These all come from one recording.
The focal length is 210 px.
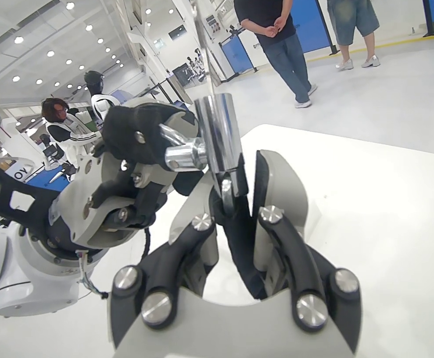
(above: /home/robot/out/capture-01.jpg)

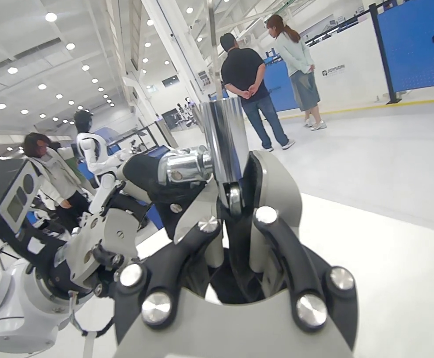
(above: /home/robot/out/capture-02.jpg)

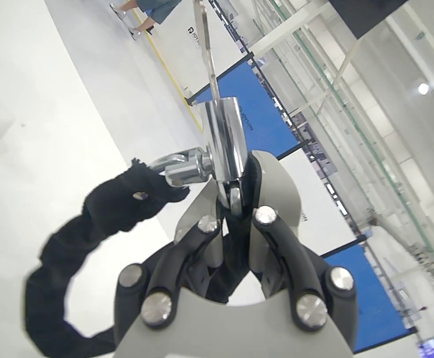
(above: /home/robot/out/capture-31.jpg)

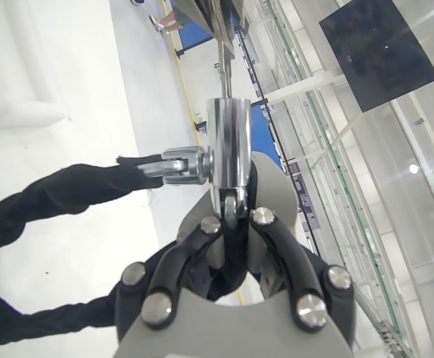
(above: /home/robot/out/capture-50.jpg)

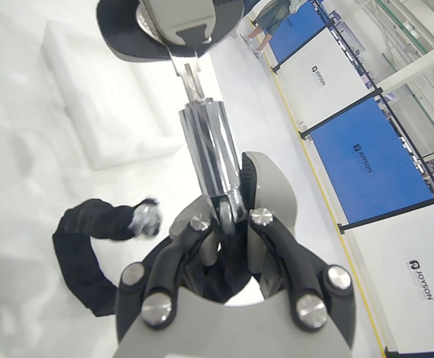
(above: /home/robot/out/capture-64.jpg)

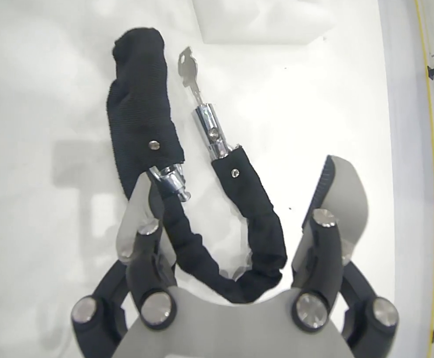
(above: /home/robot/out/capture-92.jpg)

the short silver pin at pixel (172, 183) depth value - 6.7 inches
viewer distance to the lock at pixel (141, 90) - 5.8 inches
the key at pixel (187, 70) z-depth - 7.5 inches
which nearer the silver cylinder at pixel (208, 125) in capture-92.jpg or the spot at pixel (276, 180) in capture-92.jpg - the silver cylinder at pixel (208, 125) in capture-92.jpg
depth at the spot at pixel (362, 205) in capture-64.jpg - 97.9 inches
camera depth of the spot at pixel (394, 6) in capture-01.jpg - 79.7 inches
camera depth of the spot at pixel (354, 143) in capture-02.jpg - 81.0 inches
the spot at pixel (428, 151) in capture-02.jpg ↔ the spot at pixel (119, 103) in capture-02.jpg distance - 273.4 inches
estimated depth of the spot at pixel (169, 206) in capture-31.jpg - 67.2 inches
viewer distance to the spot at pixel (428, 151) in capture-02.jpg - 56.5 inches
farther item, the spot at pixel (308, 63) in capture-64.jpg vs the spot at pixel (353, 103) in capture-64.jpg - the spot at pixel (308, 63) in capture-64.jpg
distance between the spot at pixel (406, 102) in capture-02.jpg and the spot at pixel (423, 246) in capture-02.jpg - 115.0 inches
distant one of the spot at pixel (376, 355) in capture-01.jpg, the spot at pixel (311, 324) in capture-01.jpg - the spot at pixel (376, 355) in capture-01.jpg
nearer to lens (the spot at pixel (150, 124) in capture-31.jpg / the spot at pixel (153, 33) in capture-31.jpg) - the spot at pixel (150, 124) in capture-31.jpg
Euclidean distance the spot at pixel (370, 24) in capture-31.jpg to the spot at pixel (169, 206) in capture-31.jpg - 127.4 inches
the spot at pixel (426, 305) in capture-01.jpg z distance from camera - 8.7 inches
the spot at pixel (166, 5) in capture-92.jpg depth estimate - 7.2 inches
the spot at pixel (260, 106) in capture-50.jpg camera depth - 120.9 inches
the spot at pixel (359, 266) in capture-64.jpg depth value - 97.3 inches
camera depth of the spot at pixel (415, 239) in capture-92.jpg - 68.9 inches
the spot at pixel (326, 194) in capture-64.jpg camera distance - 112.0 inches
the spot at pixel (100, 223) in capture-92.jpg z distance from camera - 6.5 inches
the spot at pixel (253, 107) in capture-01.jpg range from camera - 126.8 inches
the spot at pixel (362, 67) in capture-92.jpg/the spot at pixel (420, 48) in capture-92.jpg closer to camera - the spot at pixel (362, 67) in capture-92.jpg
